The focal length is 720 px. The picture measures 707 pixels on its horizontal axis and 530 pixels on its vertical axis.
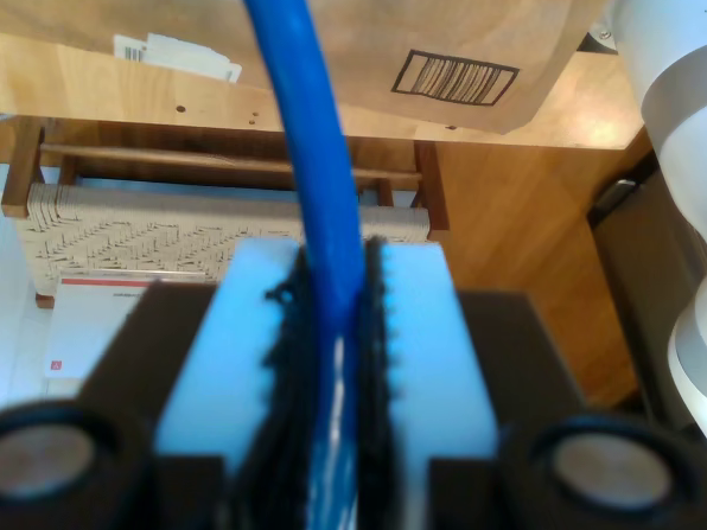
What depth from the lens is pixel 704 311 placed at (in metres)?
0.438

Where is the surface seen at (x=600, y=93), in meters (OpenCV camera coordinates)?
(0.215, -0.150, 0.629)

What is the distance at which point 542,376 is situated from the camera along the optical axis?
0.078 metres

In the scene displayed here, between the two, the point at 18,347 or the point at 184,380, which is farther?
the point at 18,347

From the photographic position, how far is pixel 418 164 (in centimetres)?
159.3

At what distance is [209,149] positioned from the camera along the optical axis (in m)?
1.436

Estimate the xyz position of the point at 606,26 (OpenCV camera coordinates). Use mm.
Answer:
(198, -187, 567)

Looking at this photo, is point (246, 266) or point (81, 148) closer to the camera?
point (246, 266)

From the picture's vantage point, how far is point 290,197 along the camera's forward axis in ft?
4.938

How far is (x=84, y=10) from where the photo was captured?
0.403 meters

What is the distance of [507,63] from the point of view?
0.462 m

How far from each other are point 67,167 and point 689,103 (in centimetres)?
122.1

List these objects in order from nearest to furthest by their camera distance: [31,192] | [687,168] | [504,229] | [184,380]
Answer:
[184,380], [687,168], [31,192], [504,229]

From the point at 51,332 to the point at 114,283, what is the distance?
0.150 metres

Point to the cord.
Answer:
[316, 153]

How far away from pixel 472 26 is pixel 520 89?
0.218ft

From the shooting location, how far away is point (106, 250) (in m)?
1.415

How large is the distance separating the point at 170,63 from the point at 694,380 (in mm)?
378
